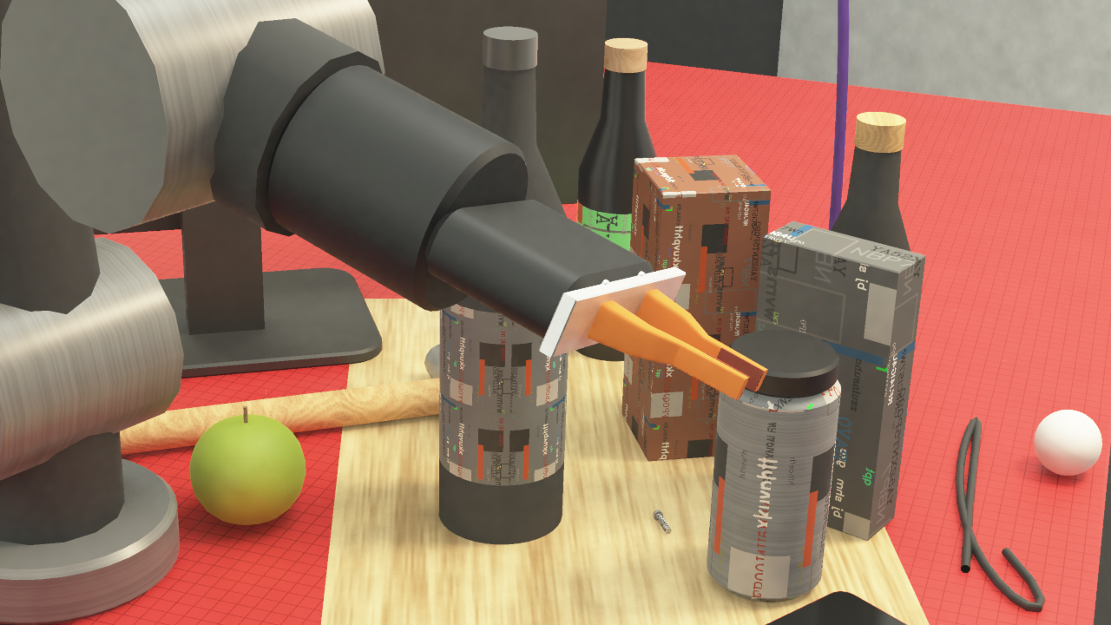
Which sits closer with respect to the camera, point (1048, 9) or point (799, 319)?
point (799, 319)

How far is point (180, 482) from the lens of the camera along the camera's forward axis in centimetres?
111.1

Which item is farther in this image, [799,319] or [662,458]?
[662,458]

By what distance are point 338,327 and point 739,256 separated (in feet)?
1.14

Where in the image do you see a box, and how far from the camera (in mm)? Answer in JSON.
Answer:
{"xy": [718, 287], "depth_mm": 1115}

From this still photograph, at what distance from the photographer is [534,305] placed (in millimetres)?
642

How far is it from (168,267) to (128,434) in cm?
33.7

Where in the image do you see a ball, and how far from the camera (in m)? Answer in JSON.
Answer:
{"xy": [1068, 443], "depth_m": 1.132}

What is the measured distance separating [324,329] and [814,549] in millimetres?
465

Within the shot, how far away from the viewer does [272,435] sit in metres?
1.04

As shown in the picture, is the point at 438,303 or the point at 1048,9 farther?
the point at 1048,9

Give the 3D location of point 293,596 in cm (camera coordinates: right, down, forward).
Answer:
(-14.7, 16.0, 99.4)

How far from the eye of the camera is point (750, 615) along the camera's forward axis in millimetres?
989

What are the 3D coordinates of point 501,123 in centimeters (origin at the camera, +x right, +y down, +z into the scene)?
(-3.0, -10.4, 97.4)

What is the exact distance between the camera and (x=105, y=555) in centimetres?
96.1

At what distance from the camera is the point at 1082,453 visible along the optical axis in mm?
1132

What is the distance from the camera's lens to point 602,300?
25.43 inches

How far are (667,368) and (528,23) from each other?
0.31 meters

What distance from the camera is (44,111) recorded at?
72.3 centimetres
